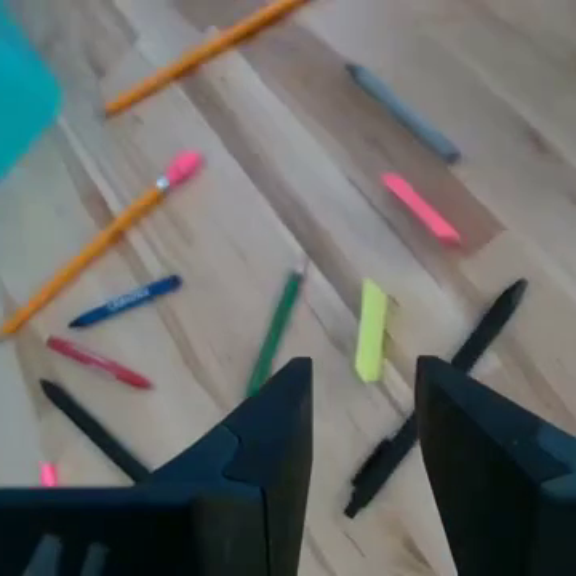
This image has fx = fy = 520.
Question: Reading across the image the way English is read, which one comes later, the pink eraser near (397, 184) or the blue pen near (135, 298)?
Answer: The pink eraser.

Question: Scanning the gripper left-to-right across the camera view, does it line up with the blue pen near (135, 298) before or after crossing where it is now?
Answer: Before.

